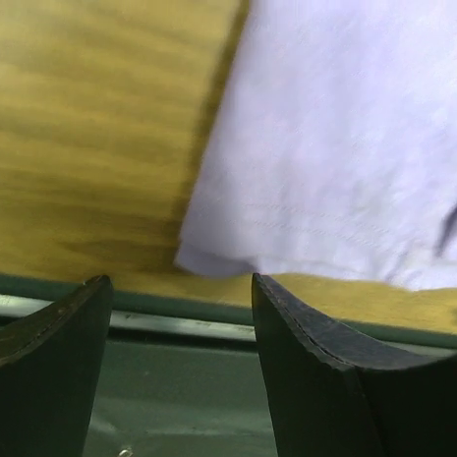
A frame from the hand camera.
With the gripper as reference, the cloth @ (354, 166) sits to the right.
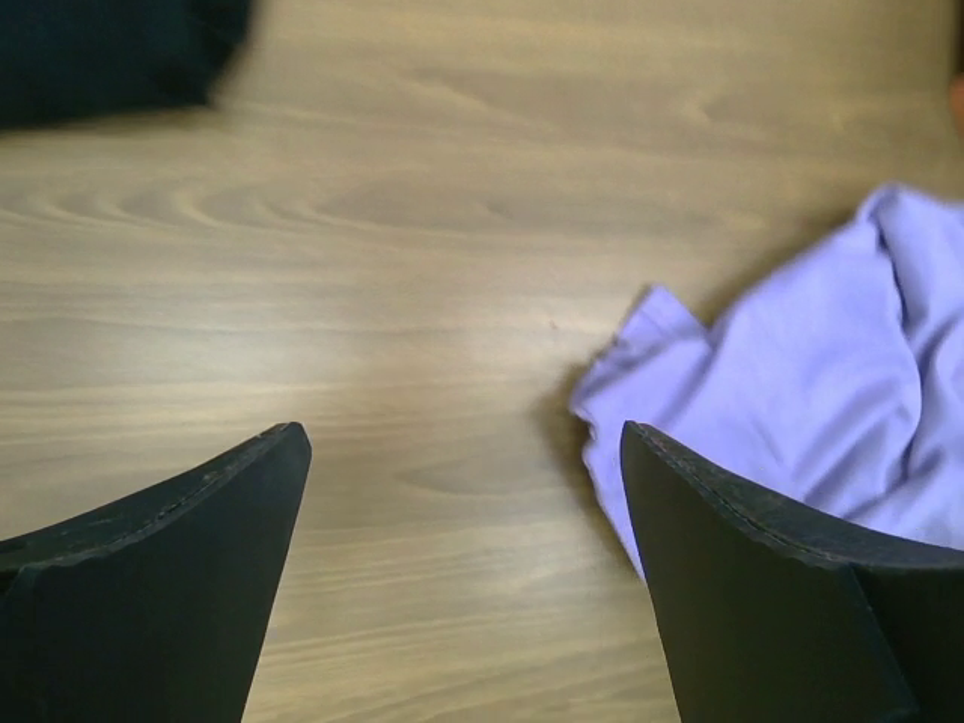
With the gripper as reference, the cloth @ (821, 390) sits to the right.
